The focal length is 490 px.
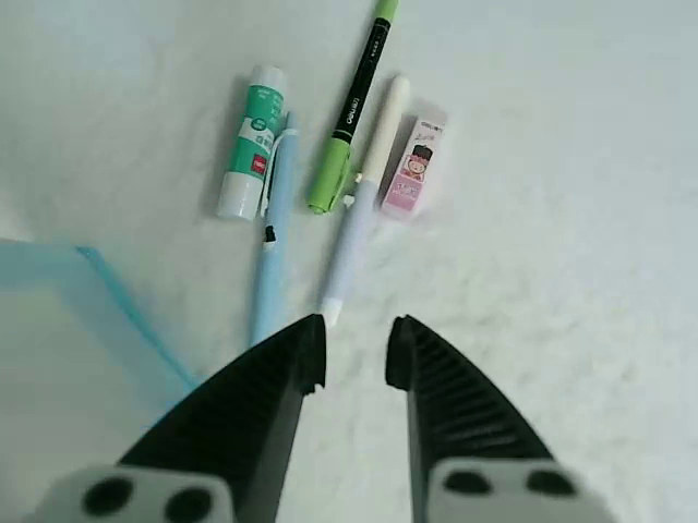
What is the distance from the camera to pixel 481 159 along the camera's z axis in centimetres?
30.6

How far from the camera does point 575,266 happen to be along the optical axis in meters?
0.295

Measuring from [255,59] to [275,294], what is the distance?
152 millimetres

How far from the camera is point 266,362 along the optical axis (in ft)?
0.389

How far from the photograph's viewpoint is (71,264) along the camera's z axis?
28.4 centimetres

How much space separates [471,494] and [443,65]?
0.292m

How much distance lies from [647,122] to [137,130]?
318 mm

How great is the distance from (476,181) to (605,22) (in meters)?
0.141

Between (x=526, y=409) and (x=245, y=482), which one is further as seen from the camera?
(x=526, y=409)

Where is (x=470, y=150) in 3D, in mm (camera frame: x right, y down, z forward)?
(78, -65, 306)

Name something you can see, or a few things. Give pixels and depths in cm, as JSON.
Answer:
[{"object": "green highlighter", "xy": [356, 120], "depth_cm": 29.9}, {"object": "pink eraser", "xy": [411, 165], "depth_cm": 29.6}, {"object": "glue stick", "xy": [250, 142], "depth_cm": 28.2}, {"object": "white pen", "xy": [366, 207], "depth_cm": 29.4}, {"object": "blue pen", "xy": [269, 250], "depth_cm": 28.8}]

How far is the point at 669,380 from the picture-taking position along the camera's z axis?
0.284m

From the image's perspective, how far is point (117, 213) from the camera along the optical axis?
295 mm

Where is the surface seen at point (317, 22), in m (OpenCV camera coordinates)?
(-0.017, -0.151, 0.320)

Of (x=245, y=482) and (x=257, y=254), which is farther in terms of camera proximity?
(x=257, y=254)

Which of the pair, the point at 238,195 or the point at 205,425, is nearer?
the point at 205,425

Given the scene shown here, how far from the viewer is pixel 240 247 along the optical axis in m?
0.291

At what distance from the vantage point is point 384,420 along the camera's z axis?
0.277 metres
